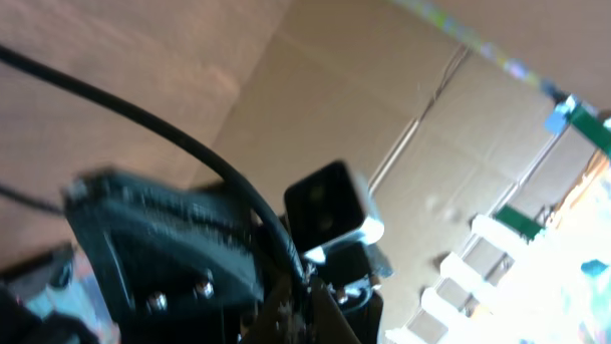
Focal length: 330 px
depth of the spot at pixel (568, 127)
Roughly is fine. Use a full sentence. Answer: The camera sees the spot at pixel (568, 127) at a depth of 0.81 meters.
I need to know: is the spot at pixel (94, 341) over 0.8 meters from the camera? Answer yes or no. Answer: No
How far is the spot at pixel (96, 204) from where the picture was taken? Roughly is fine. Use a full sentence. Answer: Measured from the camera, the spot at pixel (96, 204) is 0.10 meters away.
Which has the larger distance to the camera, the spot at pixel (356, 333) or the spot at pixel (461, 27)? Use a full sentence. Answer: Depth comparison of the spot at pixel (356, 333) and the spot at pixel (461, 27): the farther is the spot at pixel (461, 27).
If I'm looking through this camera, how far away is the spot at pixel (163, 257)? Roughly is fine. Use a full sentence. Answer: The camera sees the spot at pixel (163, 257) at a depth of 0.13 meters.
